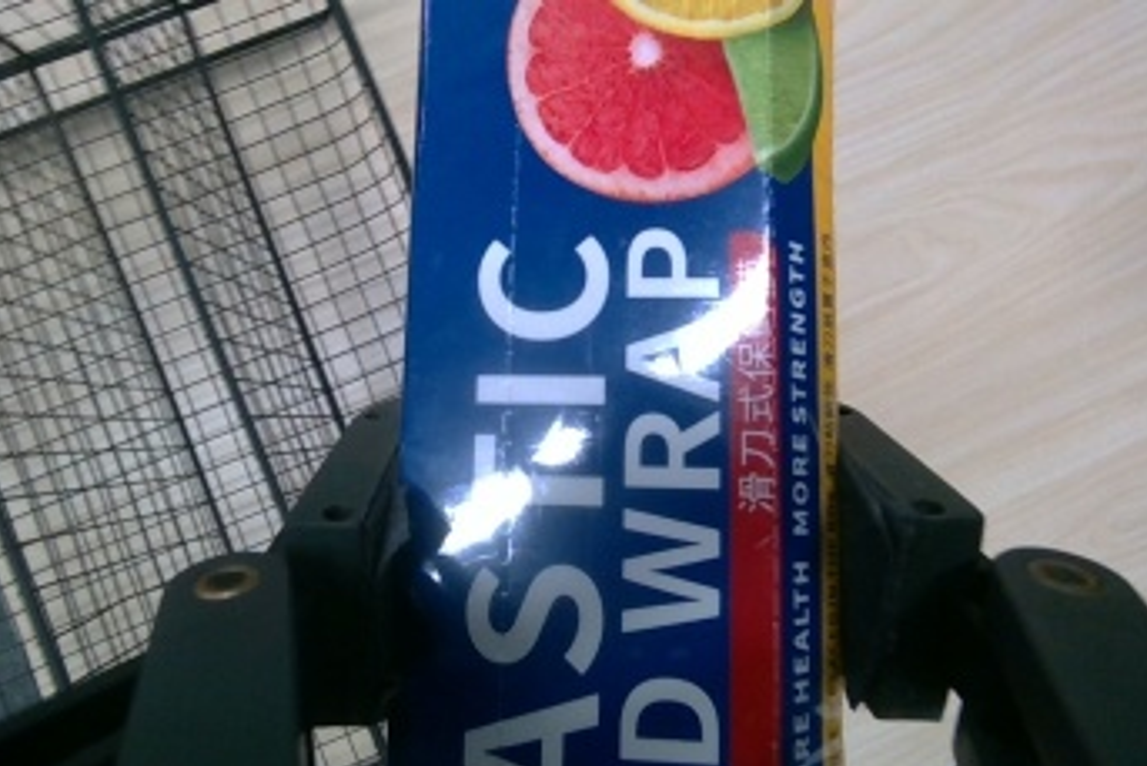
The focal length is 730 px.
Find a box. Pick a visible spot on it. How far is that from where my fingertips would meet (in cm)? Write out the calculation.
Where the fingertips would meet: at (594, 450), depth ~ 11.4 cm
Box: at (610, 416), depth ~ 8.0 cm
Ahead = object depth - fingertip depth = 8.0 - 11.4 = -3.4 cm
Right of the fingertips ~ -0.1 cm
Down from the fingertips ~ -0.6 cm
Distance = sqrt(ahead**2 + right**2 + down**2) = sqrt((-3.4)**2 + (-0.1)**2 + (-0.6)**2) = 3.5 cm
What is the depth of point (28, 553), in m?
0.349
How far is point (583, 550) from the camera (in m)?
0.079
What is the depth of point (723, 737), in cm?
7.6
